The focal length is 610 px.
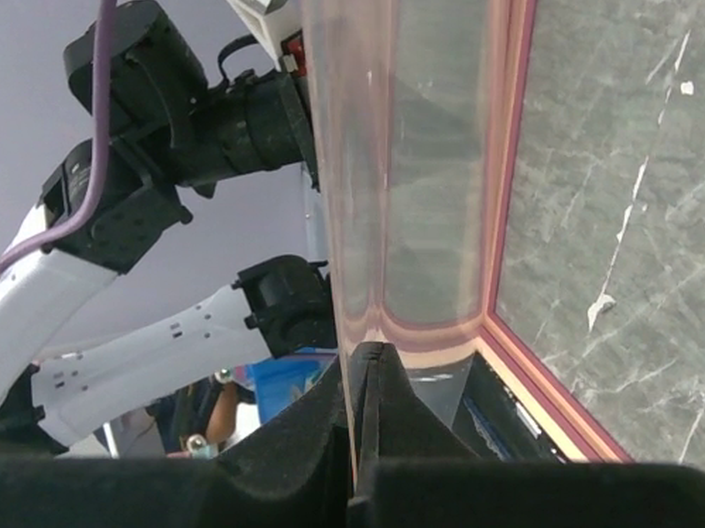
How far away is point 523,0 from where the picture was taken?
337mm

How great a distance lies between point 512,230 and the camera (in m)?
0.409

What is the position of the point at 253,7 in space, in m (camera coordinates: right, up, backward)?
(-0.054, 0.141, -0.343)

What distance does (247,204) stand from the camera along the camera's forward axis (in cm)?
85.7

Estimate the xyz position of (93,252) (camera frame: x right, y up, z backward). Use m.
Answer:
(-0.170, 0.008, -0.416)

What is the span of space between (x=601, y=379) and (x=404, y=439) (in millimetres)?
308

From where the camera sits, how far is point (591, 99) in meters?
0.309

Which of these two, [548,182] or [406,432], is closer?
[406,432]

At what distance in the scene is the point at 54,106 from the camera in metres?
0.689

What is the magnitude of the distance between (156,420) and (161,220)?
80.4 centimetres

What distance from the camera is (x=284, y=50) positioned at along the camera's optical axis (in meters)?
0.363

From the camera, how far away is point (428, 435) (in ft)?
0.279

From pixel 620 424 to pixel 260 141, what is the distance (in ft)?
0.913

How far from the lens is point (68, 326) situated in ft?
2.737

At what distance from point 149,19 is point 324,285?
299 millimetres

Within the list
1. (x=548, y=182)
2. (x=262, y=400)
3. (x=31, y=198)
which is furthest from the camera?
(x=262, y=400)

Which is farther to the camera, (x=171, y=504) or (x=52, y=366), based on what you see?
(x=52, y=366)
